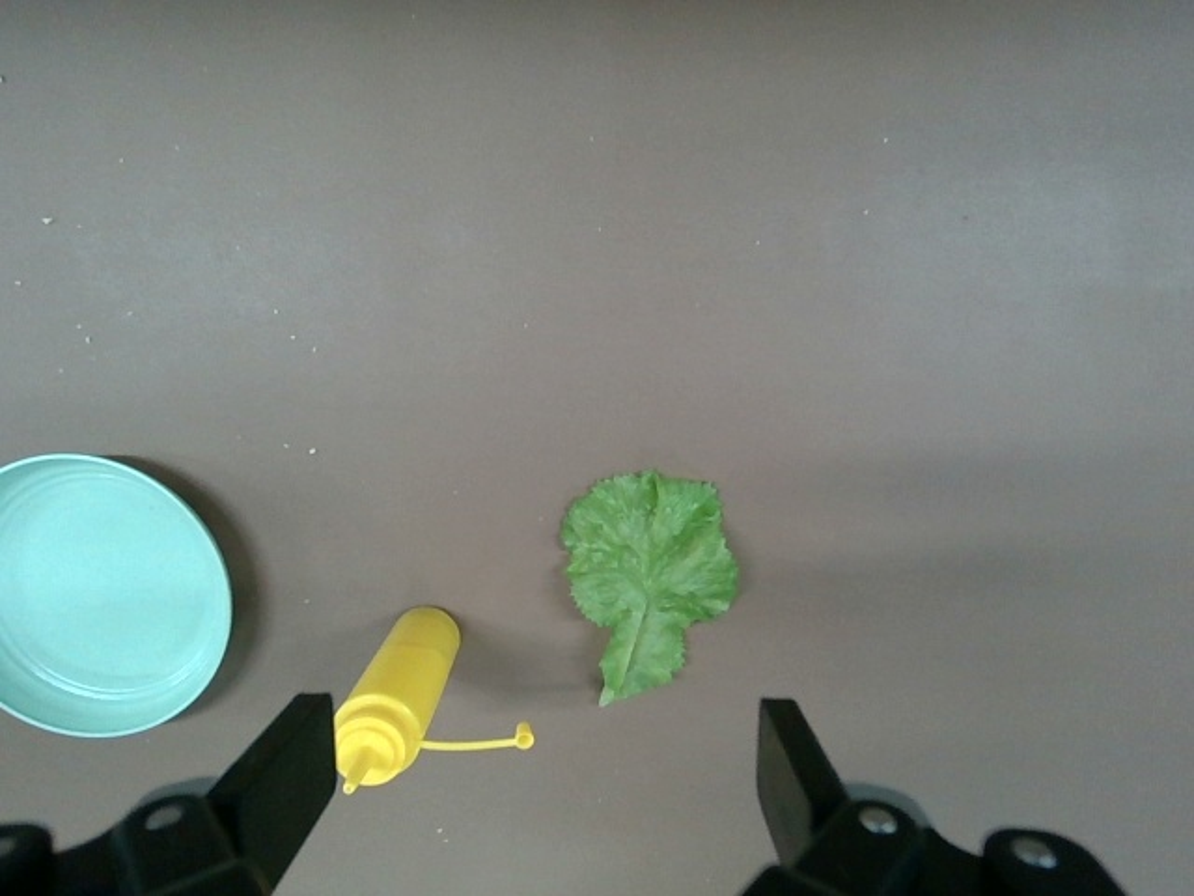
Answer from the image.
If a level laser beam moves downward across the image from its top, which of the yellow squeeze bottle at (383, 719) or the leaf does it cross first?
[a] the leaf
[b] the yellow squeeze bottle
-> [a]
Numbering them 1 and 2 from the right in this photo, which gets number 1, the leaf or the yellow squeeze bottle at (383, 719)?
[a] the leaf
[b] the yellow squeeze bottle
-> [a]
For a viewer looking at a mirror reflection of this photo, which item sits on the left-hand side, the yellow squeeze bottle at (383, 719) or the leaf?
[a] the leaf
[b] the yellow squeeze bottle
-> [a]
If something struck the mint-green plate at (114, 577) on its right as seen in the photo, would the mint-green plate at (114, 577) move toward the edge or the middle of the frame?
[a] the edge
[b] the middle
-> [a]
